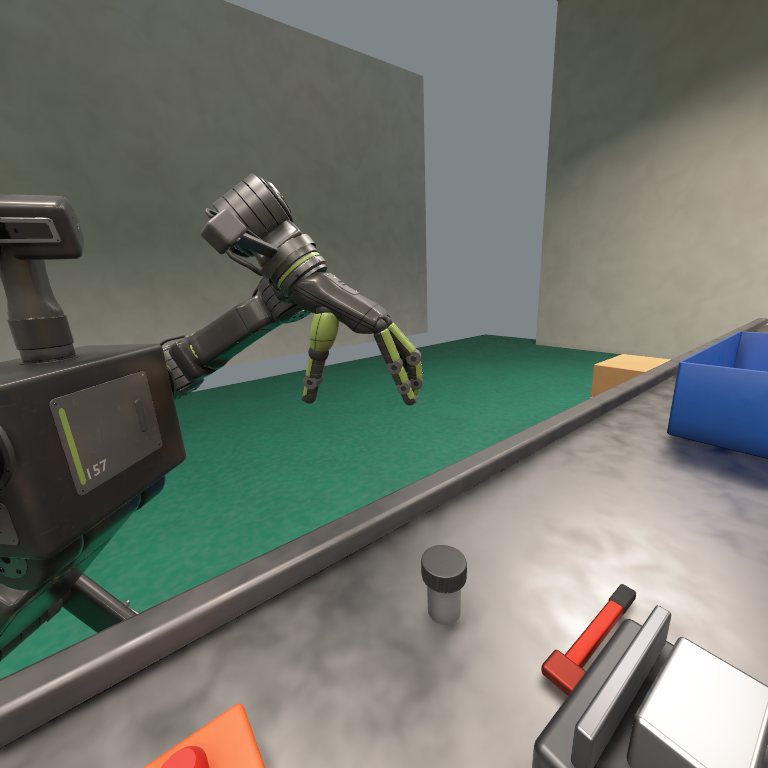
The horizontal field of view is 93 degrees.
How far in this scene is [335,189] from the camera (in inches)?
264.17

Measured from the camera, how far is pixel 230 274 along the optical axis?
5.908 m

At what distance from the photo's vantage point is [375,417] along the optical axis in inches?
136.90

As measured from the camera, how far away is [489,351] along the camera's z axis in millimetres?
6219

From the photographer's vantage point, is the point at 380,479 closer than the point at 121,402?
No

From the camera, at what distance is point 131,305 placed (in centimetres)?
520.0

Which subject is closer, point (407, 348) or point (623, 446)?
point (407, 348)

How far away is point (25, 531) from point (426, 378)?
14.468 ft

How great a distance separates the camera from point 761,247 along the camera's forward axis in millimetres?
4147

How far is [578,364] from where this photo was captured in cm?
504.9

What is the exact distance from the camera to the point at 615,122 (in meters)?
4.995

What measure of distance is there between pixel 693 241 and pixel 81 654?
6.330 metres

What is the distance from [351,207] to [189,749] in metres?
7.652

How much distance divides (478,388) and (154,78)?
5.929 metres

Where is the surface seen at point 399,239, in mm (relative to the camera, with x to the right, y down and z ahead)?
(332, -3092, 7783)

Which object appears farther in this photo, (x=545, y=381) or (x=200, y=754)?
(x=545, y=381)

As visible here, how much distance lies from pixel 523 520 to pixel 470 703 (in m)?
0.303

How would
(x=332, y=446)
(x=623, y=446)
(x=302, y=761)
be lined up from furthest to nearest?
(x=332, y=446) → (x=623, y=446) → (x=302, y=761)

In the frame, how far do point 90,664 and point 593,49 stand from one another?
294.40 inches

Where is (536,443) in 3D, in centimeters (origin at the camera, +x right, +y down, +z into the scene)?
(34.0, 13.3, 81.1)

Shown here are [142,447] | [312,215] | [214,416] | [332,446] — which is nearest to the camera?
[142,447]

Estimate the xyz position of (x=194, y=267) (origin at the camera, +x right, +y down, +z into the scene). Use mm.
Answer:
(-2908, -1788, 5583)

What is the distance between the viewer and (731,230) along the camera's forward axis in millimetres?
4312
